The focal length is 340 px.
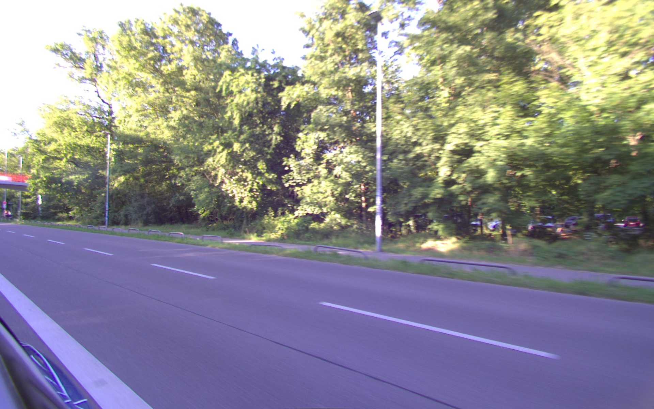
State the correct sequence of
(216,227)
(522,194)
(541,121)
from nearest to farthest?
(541,121), (522,194), (216,227)

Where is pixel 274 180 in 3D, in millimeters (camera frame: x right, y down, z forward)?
(-2823, -1330, 20250)

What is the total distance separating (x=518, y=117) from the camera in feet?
35.0

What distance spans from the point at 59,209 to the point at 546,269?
2172 inches

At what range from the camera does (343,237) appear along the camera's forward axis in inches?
645

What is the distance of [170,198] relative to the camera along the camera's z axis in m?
33.4

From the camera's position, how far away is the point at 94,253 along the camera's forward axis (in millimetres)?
11583

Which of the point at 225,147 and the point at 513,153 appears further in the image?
the point at 225,147

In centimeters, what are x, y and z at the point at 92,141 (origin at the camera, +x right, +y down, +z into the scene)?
(-2856, -742, 4237)

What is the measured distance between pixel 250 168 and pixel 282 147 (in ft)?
17.4

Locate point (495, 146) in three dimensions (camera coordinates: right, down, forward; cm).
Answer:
(568, -181, 1113)

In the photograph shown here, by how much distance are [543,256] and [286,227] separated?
1146 centimetres

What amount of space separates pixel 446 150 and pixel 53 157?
45.9 meters

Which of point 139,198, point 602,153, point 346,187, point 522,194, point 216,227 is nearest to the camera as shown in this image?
point 602,153

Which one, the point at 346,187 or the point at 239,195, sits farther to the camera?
the point at 239,195

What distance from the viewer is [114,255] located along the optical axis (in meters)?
11.2

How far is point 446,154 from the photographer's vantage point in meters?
13.7

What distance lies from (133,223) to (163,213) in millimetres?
2776

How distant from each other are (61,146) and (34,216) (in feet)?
87.3

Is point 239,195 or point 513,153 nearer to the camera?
point 513,153

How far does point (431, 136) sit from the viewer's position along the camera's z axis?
12.1 metres

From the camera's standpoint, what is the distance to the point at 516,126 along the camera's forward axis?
11.0m

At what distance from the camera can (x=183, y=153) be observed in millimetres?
21465
